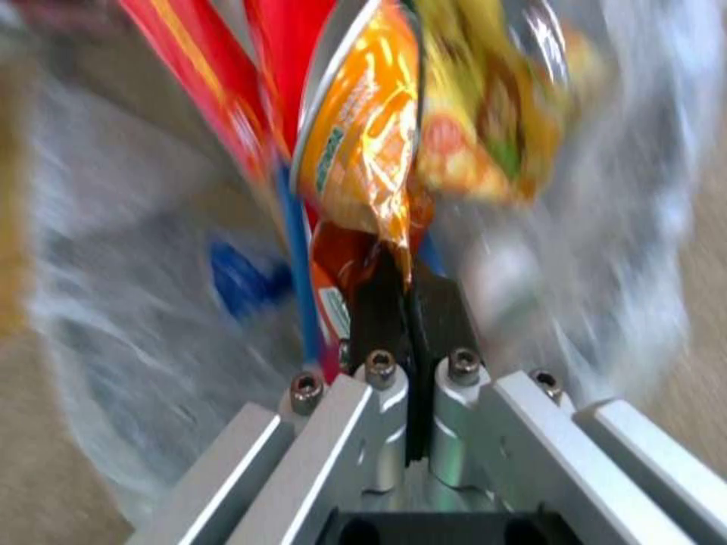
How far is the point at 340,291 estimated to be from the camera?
0.425 feet

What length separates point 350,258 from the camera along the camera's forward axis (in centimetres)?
12.7

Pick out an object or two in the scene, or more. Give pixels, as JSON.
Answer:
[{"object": "orange wrapper", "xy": [363, 144]}]

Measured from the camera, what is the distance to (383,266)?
0.404ft
